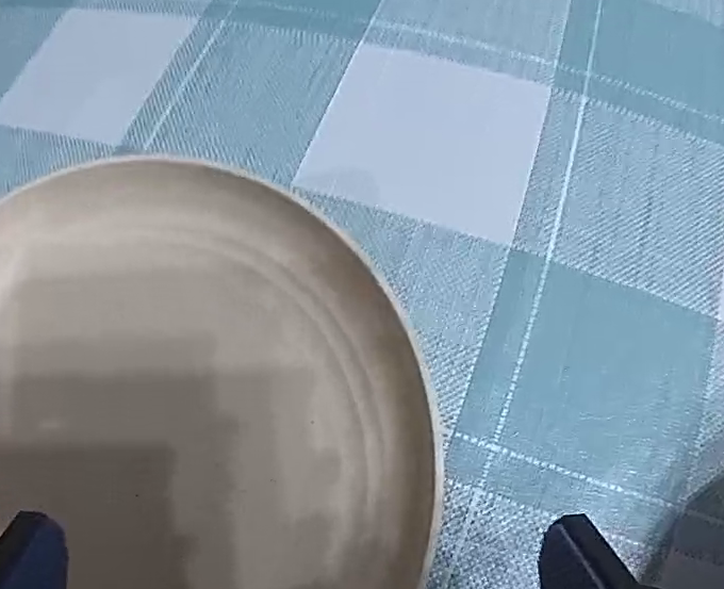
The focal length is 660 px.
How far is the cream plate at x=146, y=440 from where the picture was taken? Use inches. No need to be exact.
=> ~8 in
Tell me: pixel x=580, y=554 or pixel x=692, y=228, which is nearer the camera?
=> Pixel x=580, y=554
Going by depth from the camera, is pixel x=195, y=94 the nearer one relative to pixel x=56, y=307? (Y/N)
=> N
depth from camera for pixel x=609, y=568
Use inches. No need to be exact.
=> ~3 in
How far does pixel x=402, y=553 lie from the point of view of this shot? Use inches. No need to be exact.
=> ~7 in
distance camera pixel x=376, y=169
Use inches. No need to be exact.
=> ~9 in
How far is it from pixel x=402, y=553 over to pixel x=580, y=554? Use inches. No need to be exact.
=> ~3 in
